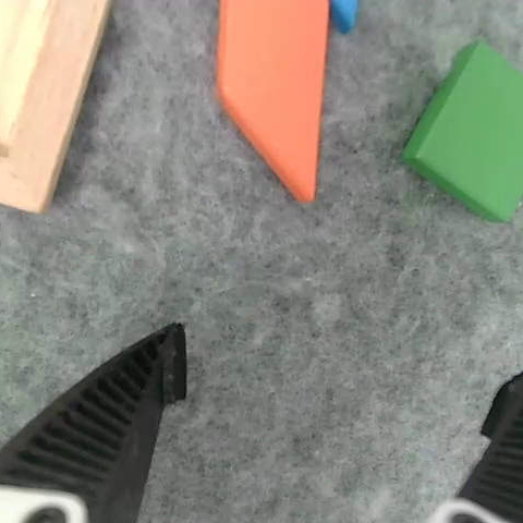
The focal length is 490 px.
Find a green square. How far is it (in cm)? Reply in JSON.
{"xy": [482, 125], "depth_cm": 13.1}
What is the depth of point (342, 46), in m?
0.129
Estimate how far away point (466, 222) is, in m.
0.146
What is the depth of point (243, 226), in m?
0.129
